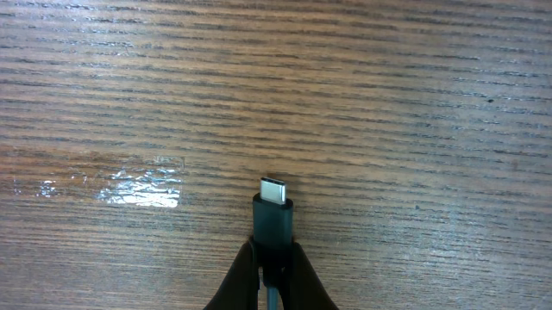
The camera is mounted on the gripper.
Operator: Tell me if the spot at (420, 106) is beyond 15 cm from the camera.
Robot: No
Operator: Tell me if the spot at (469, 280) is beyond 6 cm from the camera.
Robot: Yes
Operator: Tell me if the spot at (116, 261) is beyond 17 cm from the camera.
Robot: No
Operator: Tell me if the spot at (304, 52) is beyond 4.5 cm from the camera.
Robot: Yes
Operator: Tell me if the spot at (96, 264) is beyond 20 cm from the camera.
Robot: No
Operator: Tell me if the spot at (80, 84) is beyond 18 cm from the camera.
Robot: No
